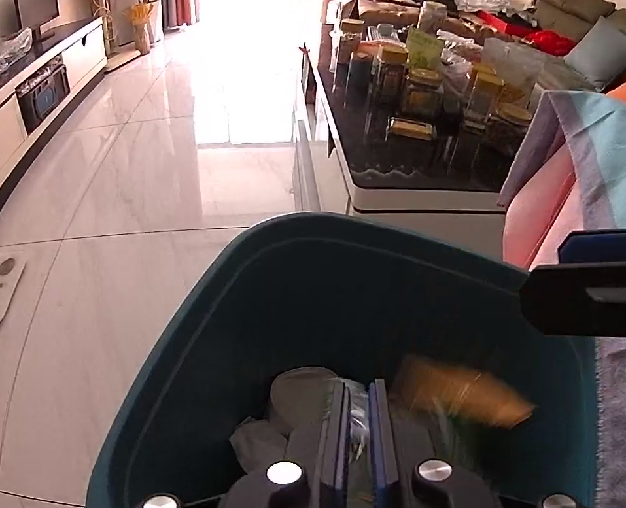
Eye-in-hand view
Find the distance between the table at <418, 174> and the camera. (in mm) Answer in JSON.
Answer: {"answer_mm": 715}
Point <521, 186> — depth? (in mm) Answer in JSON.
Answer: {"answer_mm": 406}
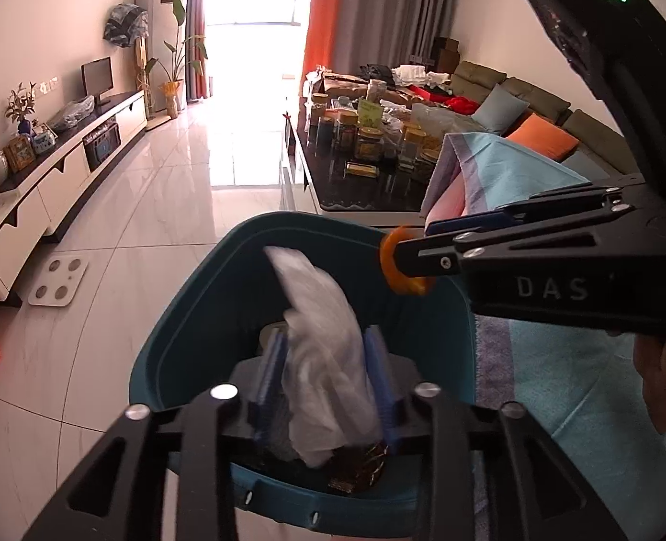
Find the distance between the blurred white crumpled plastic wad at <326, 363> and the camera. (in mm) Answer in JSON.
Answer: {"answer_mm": 109}
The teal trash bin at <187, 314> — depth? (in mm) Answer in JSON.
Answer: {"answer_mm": 152}
